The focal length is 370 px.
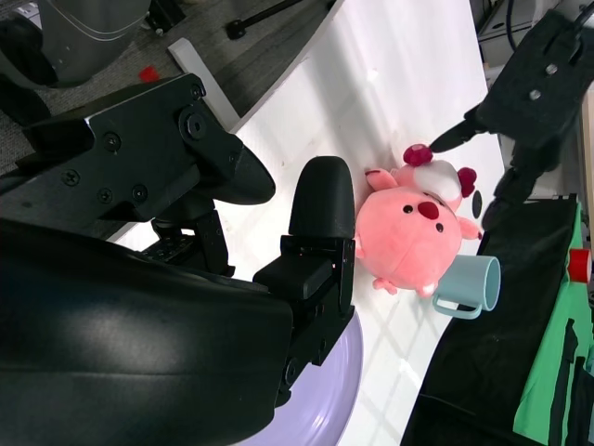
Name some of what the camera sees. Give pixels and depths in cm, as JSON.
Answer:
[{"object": "doll", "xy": [413, 233], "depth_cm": 39.4}]

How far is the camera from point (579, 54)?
0.270m

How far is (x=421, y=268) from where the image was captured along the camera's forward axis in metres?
0.400

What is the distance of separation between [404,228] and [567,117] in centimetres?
17.6

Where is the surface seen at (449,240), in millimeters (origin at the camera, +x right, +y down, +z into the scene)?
(169, 16, 412)

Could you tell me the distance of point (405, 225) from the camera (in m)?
0.397

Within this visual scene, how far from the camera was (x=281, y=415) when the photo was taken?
0.367 meters

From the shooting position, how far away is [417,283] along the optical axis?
0.409 meters

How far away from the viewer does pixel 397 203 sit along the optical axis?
410 millimetres

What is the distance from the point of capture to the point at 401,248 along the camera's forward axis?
39.7 centimetres

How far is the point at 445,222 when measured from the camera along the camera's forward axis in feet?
1.341

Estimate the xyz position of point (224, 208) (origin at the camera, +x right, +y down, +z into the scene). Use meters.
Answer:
(-0.064, -0.014, 0.313)
